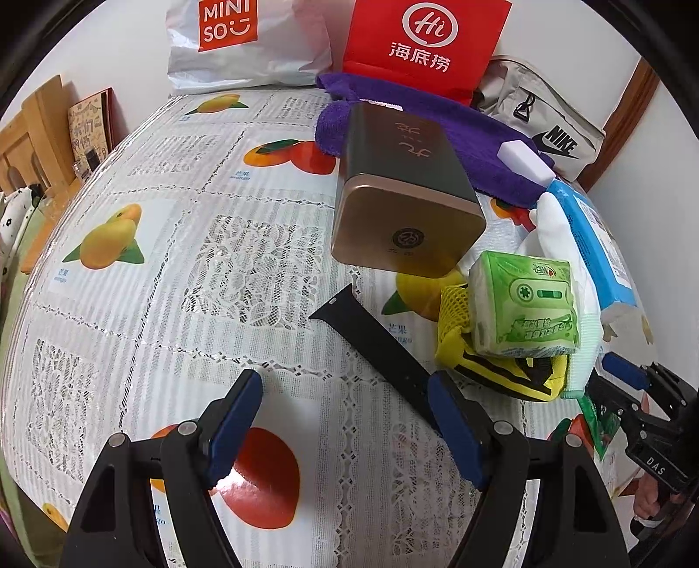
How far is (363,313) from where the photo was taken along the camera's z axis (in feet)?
0.495

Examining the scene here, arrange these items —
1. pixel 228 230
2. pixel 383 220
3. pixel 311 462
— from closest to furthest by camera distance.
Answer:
pixel 311 462 < pixel 383 220 < pixel 228 230

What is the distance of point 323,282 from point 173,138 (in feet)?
0.803

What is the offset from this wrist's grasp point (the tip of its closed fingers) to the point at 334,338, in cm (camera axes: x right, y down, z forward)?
(-0.5, -1.6, 1.1)

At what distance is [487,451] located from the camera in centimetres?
6.2

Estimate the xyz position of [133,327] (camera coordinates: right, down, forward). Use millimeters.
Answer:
(-122, 14, 119)

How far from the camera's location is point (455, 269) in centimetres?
18.3

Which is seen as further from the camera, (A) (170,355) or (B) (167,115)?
(B) (167,115)

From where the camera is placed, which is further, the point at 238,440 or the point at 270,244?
the point at 270,244

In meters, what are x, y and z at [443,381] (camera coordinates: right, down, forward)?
(0.040, 0.032, 0.101)

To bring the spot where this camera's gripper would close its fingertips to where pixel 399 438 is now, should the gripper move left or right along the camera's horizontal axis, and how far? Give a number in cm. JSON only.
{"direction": "right", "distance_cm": 2.8}

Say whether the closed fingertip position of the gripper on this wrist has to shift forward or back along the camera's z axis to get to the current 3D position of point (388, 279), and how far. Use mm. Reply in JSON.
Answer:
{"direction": "forward", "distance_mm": 38}

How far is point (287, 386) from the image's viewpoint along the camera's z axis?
12.5 cm

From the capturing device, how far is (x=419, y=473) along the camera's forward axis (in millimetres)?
116

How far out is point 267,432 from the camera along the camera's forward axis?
0.371 ft

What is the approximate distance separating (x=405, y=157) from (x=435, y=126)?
7.9 cm

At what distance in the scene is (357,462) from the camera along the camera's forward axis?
4.50 inches

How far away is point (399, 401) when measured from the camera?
0.435 feet

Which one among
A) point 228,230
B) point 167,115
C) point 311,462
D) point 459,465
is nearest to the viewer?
point 459,465

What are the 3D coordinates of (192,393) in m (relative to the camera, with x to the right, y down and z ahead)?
(-0.076, 0.045, 0.113)

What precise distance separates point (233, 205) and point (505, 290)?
181mm

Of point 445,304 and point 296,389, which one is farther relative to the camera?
point 445,304

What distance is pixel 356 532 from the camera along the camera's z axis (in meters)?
0.096

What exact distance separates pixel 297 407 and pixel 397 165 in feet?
0.438

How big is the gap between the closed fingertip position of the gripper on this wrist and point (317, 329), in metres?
0.028

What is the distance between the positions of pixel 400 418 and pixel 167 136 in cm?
34.1
